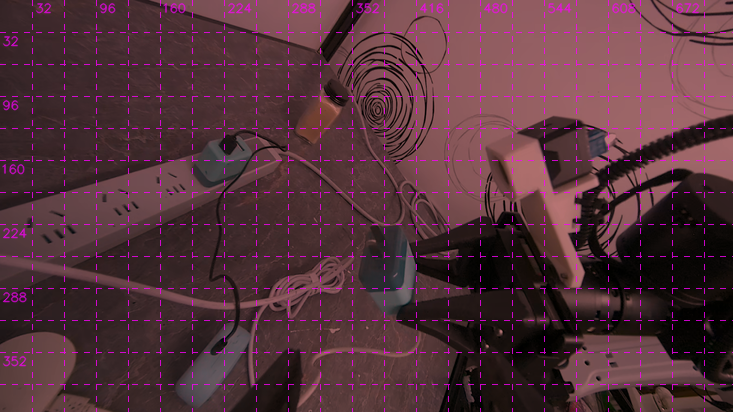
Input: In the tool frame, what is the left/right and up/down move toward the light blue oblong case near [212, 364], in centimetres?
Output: 13.7 cm to the left, then 11.5 cm down
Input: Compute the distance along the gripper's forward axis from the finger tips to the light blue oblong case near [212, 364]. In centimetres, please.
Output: Approximately 7.2 cm
